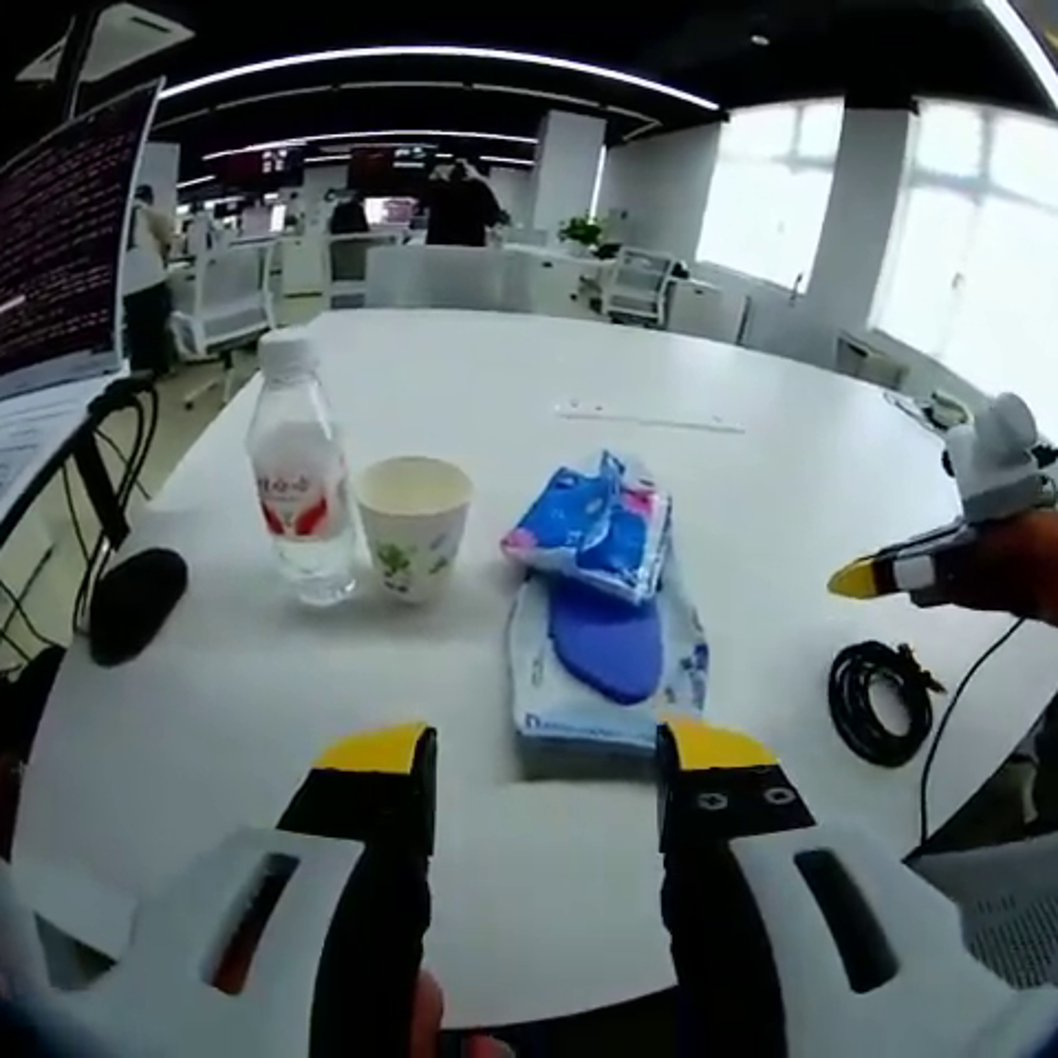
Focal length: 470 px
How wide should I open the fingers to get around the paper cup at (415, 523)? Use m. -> About 0.059 meters.
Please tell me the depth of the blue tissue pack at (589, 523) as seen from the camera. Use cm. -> Roughly 33.9 centimeters.
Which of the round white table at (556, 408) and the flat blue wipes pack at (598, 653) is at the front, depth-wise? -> Pretty sure it's the flat blue wipes pack.
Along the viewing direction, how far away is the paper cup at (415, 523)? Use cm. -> The camera is 25.1 centimeters from the paper cup at (415, 523).
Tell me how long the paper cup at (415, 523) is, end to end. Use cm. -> Somewhere around 9.2 centimeters.
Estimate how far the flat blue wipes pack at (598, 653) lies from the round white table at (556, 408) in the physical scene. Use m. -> About 0.398 meters.
